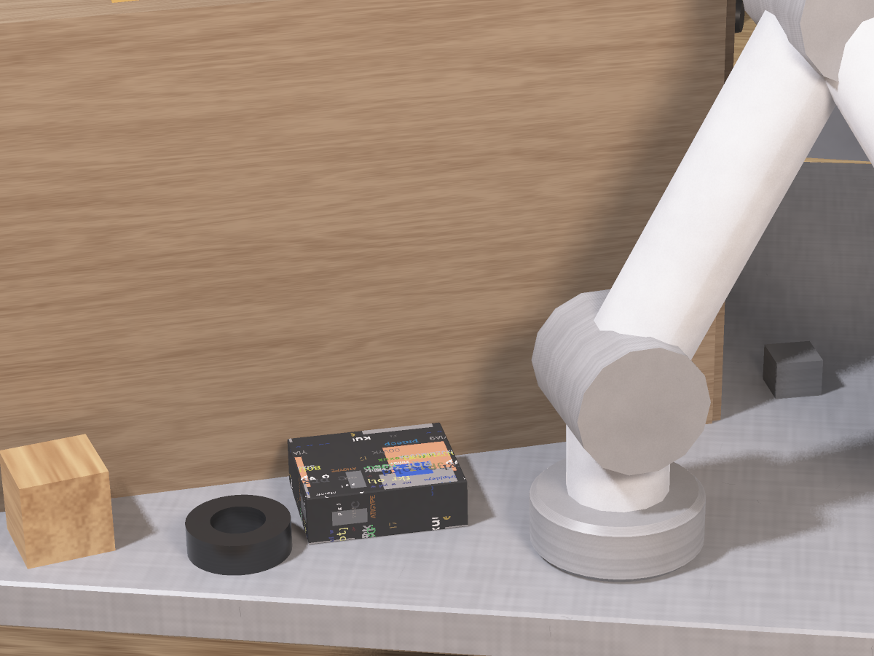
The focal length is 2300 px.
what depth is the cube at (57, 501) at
1.30 m.
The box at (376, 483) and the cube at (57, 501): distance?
0.18 m.
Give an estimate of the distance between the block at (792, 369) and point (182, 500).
0.40 m.
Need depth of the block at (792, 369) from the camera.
1.48 m.
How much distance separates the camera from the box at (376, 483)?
1.33 m.
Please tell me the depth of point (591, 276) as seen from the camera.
1.40 m.
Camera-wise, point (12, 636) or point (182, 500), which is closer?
Point (182, 500).
